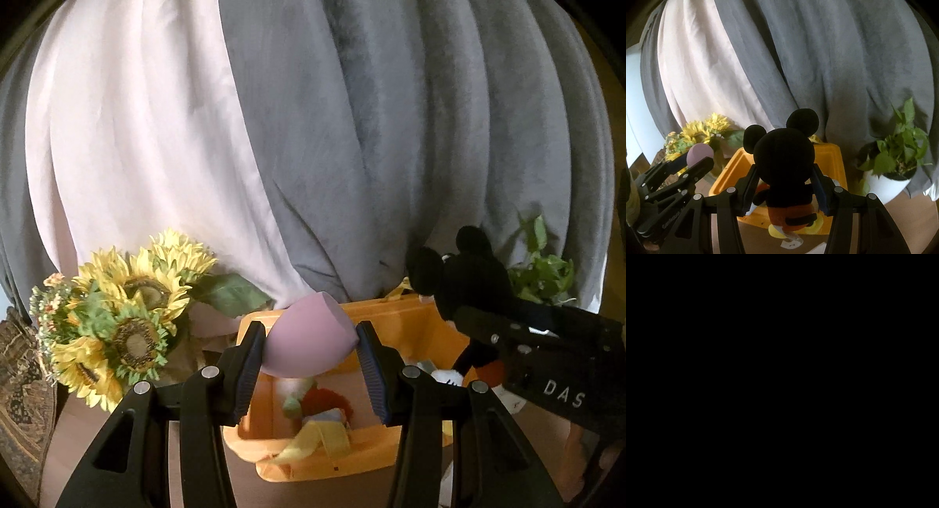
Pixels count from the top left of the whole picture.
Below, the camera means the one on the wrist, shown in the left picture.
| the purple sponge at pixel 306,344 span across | 3.5 centimetres |
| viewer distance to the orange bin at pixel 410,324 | 32.9 centimetres |
